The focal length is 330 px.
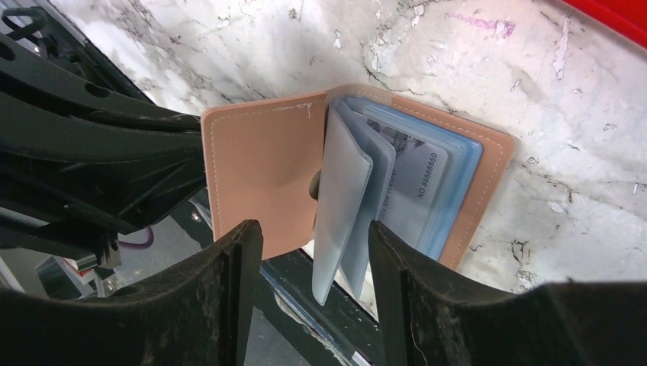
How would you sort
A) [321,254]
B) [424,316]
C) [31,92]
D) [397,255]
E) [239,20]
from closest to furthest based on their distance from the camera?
1. [424,316]
2. [397,255]
3. [31,92]
4. [321,254]
5. [239,20]

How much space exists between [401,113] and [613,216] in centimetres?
9.4

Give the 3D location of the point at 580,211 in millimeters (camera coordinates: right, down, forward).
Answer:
(105, 11, 135)

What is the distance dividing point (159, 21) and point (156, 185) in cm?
14.7

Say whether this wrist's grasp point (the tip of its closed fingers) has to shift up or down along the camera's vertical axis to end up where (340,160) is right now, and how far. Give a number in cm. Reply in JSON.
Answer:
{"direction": "up", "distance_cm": 3.0}

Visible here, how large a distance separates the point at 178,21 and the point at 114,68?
13.1 cm

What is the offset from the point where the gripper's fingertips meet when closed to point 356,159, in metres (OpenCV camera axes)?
(0.018, -0.029, -0.018)

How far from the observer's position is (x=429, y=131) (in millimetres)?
146

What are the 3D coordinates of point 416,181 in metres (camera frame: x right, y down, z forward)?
(0.042, -0.002, 0.155)

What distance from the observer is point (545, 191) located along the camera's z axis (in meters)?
0.14

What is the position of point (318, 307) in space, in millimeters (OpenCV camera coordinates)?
(-6, 105, 283)

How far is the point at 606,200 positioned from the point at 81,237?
232 mm

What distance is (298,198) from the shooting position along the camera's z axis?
18.3 centimetres

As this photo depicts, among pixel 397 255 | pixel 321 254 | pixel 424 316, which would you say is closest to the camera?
pixel 424 316

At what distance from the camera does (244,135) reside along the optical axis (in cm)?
14.5

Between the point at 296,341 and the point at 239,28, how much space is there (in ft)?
0.92

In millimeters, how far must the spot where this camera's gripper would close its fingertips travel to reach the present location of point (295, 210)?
40

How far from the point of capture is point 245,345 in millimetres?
118

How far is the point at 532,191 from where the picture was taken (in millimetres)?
142

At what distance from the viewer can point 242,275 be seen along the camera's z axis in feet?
0.37

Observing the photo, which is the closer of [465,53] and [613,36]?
[613,36]

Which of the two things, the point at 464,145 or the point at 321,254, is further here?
the point at 321,254

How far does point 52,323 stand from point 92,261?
0.15 meters

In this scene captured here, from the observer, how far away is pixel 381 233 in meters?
0.12

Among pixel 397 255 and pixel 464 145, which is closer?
pixel 397 255

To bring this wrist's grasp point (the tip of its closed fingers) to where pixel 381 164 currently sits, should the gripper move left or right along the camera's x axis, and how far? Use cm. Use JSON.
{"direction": "right", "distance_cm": 2.7}

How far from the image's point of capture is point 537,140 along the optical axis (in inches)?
5.24
